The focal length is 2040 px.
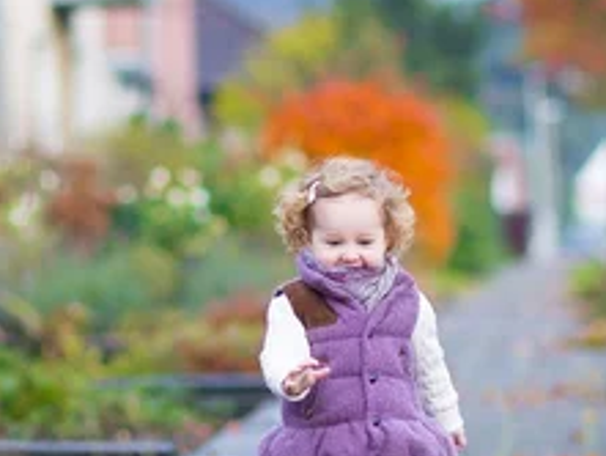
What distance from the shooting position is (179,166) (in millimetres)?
18655

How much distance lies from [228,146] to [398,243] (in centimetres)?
1865

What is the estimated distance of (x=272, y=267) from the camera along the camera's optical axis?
16.9 meters

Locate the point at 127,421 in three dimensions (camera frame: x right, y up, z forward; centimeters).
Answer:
(-80, -89, 937)

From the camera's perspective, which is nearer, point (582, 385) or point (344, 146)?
point (582, 385)

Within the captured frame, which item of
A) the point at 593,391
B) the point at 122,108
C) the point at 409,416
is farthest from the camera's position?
the point at 122,108

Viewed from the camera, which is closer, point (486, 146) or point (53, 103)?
point (53, 103)

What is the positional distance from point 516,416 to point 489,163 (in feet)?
107

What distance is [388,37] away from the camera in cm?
3802

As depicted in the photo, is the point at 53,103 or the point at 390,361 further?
the point at 53,103

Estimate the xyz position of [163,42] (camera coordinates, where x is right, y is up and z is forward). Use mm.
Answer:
(-2340, 3103, 34662)

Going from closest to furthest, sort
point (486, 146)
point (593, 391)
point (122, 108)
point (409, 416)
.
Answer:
point (409, 416) < point (593, 391) < point (122, 108) < point (486, 146)

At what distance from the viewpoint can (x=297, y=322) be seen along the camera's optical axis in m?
4.79

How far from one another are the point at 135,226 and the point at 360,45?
16.9 meters

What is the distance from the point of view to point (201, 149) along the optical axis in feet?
64.7

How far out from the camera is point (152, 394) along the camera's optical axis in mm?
10394

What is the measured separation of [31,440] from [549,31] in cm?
2143

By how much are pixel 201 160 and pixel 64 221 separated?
3.50 metres

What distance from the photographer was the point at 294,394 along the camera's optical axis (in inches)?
182

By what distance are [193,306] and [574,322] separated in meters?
6.45

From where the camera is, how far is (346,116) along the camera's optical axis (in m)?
25.4

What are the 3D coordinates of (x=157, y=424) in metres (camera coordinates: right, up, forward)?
(-0.68, -0.92, 9.53)

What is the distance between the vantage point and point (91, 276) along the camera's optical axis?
13.6 m
